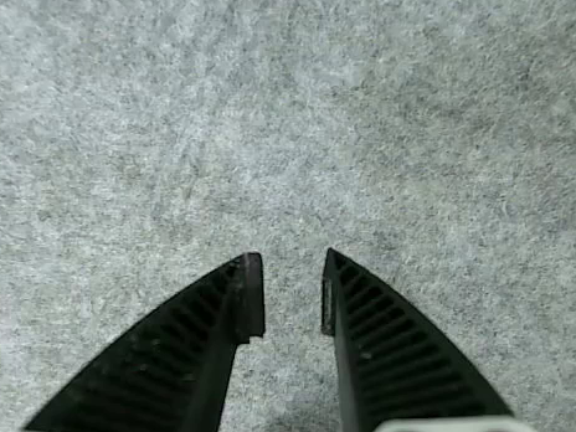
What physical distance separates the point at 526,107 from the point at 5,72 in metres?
0.163

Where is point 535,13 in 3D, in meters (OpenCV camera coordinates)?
(0.073, -0.060, 0.164)

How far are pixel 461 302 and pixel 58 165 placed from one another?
15.0 centimetres

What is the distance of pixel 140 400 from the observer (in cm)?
8.8

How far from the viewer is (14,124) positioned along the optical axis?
0.180m

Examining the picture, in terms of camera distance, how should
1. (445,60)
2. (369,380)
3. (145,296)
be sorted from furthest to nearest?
1. (145,296)
2. (445,60)
3. (369,380)

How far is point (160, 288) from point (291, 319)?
0.163 ft

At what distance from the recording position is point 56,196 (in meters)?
0.192

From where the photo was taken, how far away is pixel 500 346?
0.221 meters

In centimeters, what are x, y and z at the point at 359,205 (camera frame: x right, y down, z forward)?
(2.4, -0.4, 19.3)

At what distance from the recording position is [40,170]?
0.615 feet

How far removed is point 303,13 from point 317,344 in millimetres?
123

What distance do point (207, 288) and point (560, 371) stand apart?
16.9 cm

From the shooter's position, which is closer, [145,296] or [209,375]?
[209,375]

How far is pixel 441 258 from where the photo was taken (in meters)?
0.203

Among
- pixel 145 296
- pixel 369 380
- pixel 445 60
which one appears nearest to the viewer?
pixel 369 380

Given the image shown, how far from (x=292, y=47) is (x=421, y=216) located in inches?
2.88

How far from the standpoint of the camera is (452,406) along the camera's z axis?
8.7cm

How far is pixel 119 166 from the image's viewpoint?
0.613 feet

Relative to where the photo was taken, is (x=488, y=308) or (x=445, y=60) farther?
(x=488, y=308)

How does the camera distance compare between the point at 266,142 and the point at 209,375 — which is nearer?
the point at 209,375

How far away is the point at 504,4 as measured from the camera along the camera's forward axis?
16.3cm

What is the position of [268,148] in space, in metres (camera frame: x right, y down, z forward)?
(-0.006, -0.022, 0.183)
